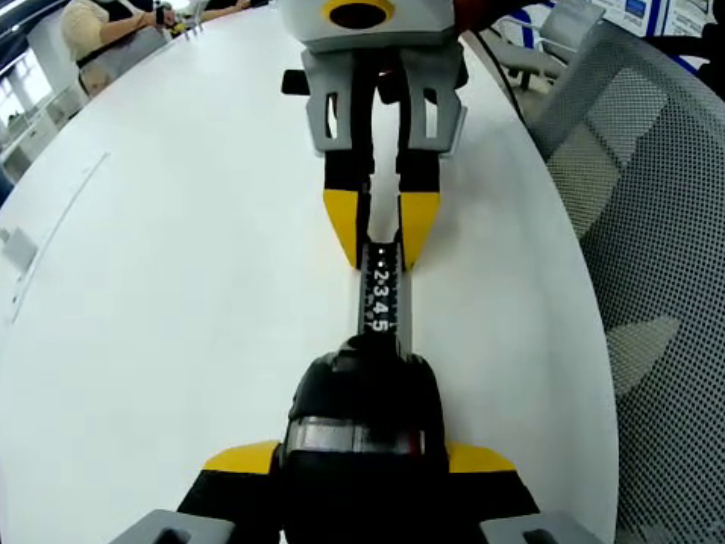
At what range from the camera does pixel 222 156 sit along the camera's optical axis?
29.1cm

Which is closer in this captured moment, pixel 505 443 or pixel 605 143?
pixel 505 443

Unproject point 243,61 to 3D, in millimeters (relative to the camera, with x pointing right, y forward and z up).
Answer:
(-229, 493, 412)

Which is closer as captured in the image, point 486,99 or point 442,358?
point 442,358

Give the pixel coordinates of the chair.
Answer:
(693,305)

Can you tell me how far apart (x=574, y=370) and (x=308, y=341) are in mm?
157

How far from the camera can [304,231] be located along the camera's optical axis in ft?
0.724

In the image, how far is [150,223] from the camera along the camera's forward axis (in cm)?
24.9

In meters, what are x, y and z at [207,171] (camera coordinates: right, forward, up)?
(-0.152, 0.279, 0.100)

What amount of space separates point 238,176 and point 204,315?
0.452 feet

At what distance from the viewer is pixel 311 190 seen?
24.4 centimetres

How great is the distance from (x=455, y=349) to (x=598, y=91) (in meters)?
0.273

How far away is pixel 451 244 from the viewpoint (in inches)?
8.06

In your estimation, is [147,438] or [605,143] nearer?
[147,438]

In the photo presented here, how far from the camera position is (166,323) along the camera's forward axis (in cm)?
18.9

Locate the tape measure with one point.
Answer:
[363, 434]

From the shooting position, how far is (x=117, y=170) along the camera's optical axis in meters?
0.328

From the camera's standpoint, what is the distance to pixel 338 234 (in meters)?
0.185

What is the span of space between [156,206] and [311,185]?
0.522 ft
